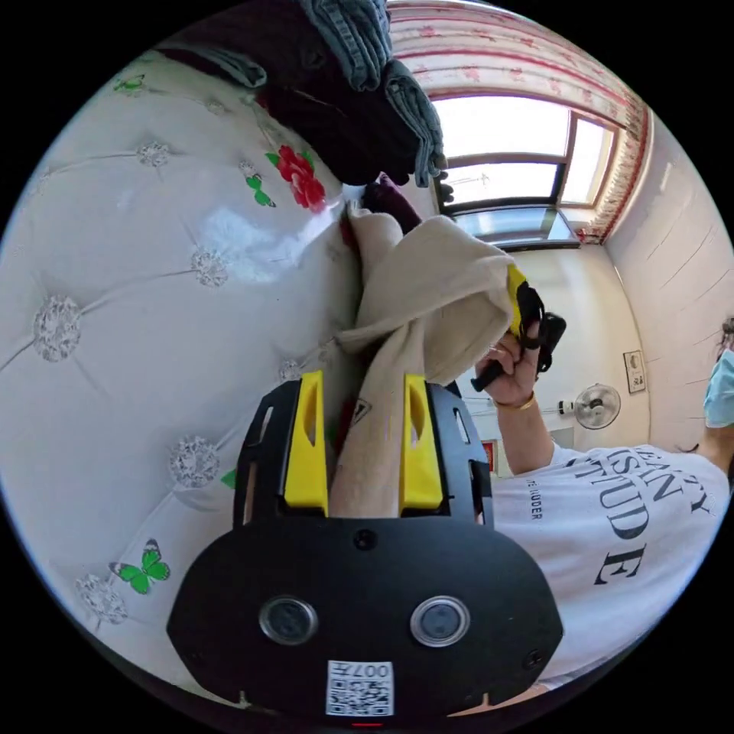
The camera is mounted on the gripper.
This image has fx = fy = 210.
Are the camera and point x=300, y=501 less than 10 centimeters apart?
yes
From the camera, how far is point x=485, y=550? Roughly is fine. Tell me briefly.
Around 4 centimeters.
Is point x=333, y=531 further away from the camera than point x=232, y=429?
no
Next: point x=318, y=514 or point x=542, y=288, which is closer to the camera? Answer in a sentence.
The closer one is point x=318, y=514.
